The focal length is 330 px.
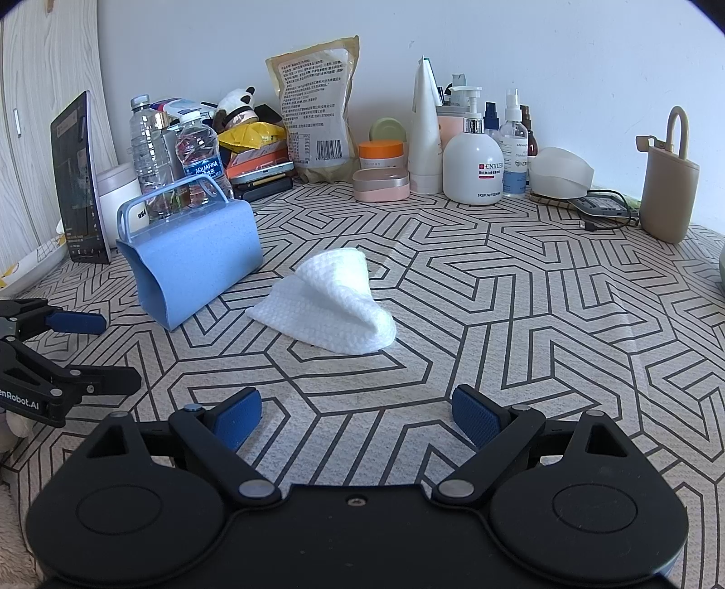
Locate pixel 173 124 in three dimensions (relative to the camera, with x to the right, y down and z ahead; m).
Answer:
(-0.313, -0.330, 0.453)

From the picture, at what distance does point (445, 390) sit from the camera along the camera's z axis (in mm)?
164

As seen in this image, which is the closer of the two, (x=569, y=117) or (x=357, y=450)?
(x=357, y=450)

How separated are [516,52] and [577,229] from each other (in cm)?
30.6

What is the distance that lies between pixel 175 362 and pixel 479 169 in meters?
0.35

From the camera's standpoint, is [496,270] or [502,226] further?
[502,226]

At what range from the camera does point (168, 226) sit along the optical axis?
8.51 inches

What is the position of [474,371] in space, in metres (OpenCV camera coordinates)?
(0.063, 0.029, 0.170)

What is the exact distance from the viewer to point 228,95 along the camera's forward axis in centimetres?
49.7

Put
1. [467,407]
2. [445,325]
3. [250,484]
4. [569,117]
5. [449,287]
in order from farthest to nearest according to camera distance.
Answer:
1. [569,117]
2. [449,287]
3. [445,325]
4. [467,407]
5. [250,484]

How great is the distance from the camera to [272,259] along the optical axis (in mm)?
301

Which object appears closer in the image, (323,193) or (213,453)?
(213,453)

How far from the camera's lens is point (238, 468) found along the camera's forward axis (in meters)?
0.06

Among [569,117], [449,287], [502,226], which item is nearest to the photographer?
[449,287]

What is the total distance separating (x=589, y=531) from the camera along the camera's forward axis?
0.124 feet

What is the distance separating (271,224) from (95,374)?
26.8 centimetres

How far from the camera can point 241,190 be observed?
0.46 m

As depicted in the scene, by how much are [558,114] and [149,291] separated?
560mm

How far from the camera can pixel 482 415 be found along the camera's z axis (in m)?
0.11

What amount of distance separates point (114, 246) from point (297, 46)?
0.49 metres

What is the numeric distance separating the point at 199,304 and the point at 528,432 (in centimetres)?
23.7

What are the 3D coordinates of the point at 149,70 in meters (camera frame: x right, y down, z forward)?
(-0.565, -0.674, 0.612)

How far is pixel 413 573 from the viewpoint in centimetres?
3.8
